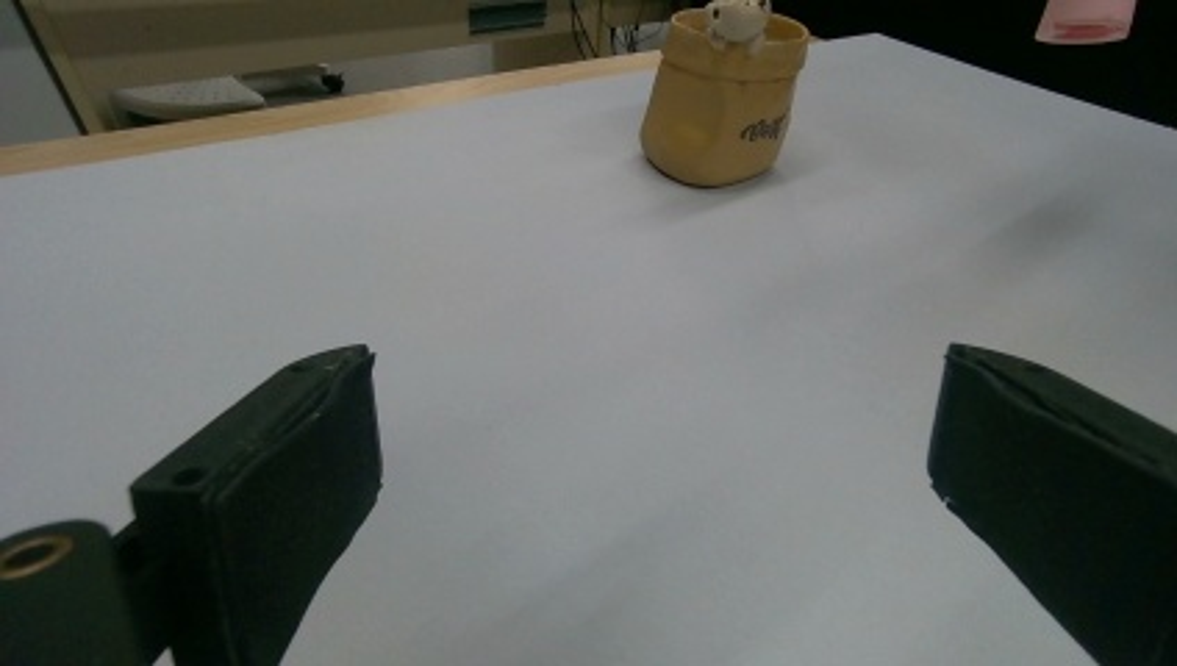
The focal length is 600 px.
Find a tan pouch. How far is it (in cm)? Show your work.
Location: (720, 95)
Endpoints: (655, 78), (789, 114)
Size in pixels = sqrt((789 - 655)^2 + (114 - 78)^2) = 139 px
True size ≈ 7.6 cm
Distance = focal length * true size / size in pixels = 600 * 7.6 / 139 = 32.8 cm
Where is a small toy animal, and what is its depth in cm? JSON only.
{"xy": [734, 29], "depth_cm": 28.2}
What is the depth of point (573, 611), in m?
0.156
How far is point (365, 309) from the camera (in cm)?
24.2
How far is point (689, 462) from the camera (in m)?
0.196
